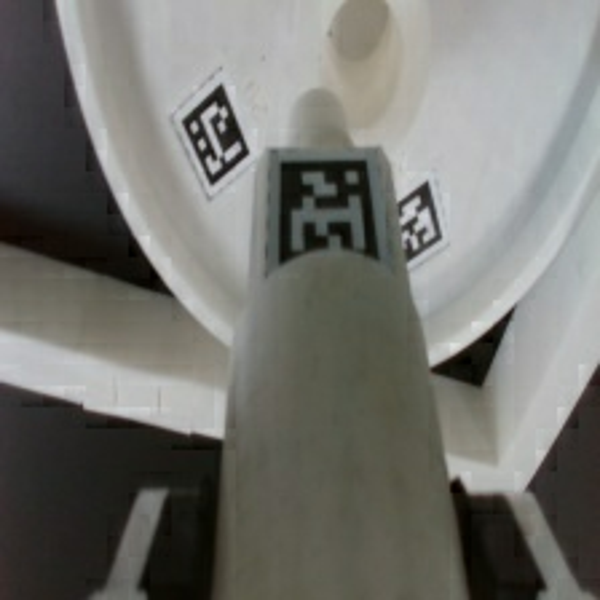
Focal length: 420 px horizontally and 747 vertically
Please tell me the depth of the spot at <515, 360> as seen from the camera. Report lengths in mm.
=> Approx. 207 millimetres.
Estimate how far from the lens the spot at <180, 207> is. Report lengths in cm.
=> Approx. 18.4 centimetres.
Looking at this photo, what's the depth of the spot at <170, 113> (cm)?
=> Approx. 16.9 centimetres.
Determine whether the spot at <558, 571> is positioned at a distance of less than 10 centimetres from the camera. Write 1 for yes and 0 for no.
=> 1
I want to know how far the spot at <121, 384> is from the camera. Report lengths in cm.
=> Approx. 19.5 centimetres.
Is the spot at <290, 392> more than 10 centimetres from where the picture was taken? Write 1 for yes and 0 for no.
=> 0
